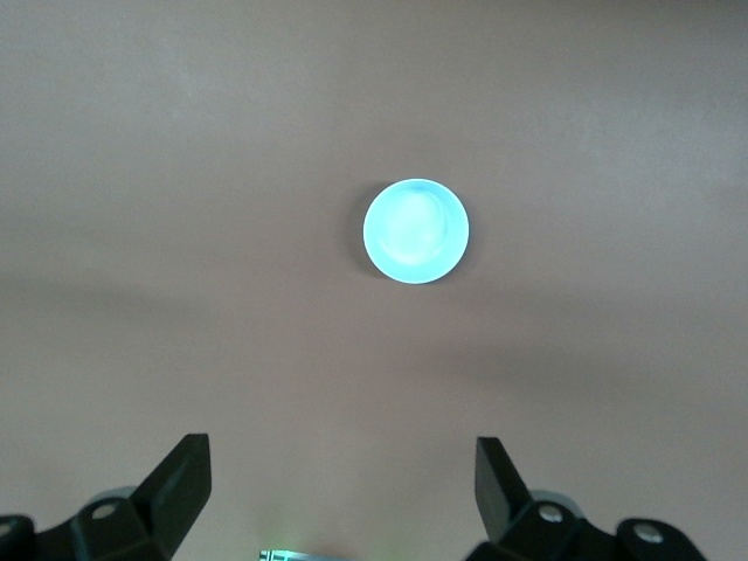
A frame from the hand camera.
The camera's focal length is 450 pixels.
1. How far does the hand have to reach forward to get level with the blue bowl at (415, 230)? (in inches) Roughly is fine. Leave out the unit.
16
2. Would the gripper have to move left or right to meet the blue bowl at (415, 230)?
right
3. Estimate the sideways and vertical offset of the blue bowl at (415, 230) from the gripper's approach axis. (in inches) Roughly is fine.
right: 2, up: 3
